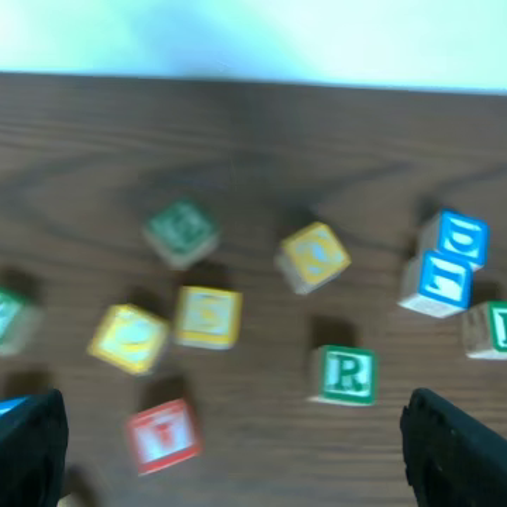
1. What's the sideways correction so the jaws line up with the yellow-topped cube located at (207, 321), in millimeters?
13 mm left
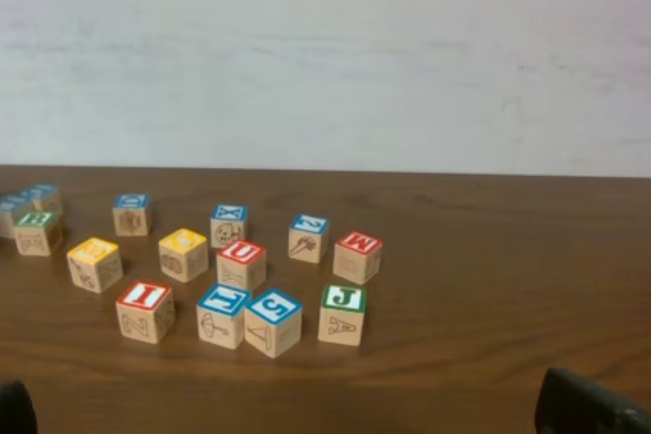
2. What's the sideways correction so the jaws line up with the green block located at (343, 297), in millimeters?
46 mm right
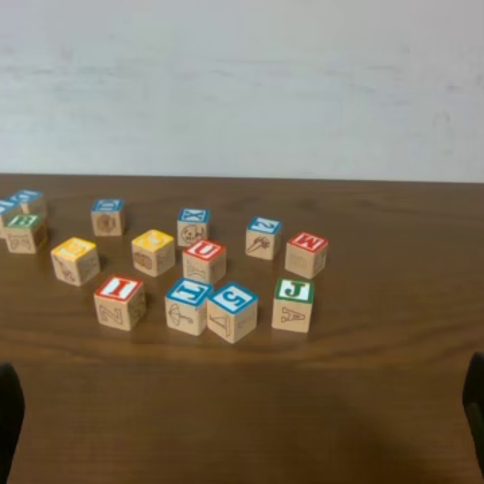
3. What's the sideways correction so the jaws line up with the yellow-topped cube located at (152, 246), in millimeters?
77 mm left
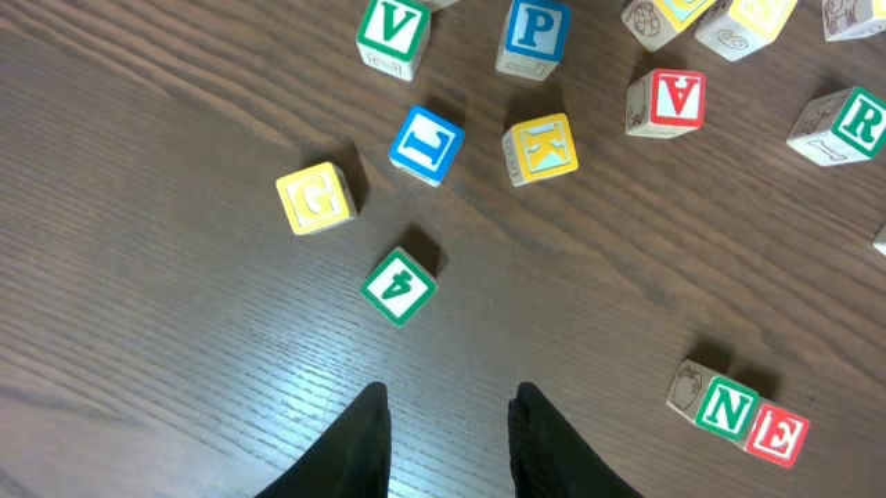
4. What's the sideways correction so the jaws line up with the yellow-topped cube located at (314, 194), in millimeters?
66 mm left
